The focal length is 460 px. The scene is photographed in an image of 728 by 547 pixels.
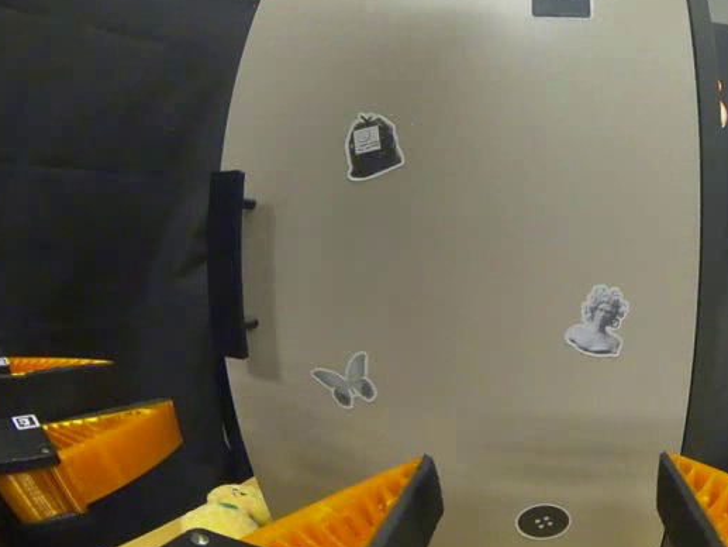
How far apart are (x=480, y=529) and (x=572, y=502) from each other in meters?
0.079

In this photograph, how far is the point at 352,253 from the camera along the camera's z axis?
30.8 centimetres

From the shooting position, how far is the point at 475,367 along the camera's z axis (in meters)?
0.286

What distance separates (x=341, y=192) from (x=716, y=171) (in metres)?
0.256

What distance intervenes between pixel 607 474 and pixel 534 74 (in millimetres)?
325

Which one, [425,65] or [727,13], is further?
[727,13]

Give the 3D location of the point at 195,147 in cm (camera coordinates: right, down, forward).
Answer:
(-43.3, -31.7, 98.8)

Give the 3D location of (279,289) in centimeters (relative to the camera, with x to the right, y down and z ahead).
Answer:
(-6.4, 1.3, 33.0)

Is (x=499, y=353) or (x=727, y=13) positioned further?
(x=727, y=13)

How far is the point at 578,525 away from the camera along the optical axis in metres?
0.268

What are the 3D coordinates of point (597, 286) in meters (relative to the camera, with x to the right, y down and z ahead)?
(0.145, 0.010, 0.253)

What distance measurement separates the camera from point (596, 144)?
245mm

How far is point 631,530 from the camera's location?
0.252m

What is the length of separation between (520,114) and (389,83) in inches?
3.79

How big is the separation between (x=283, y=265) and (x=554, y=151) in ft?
0.681

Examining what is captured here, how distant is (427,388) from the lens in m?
0.299

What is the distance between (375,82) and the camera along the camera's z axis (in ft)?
0.963

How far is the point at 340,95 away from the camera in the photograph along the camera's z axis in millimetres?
303

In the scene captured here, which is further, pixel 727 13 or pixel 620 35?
pixel 727 13

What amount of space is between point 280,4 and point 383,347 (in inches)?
12.80

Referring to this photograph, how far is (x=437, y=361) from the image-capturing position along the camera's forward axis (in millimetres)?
295
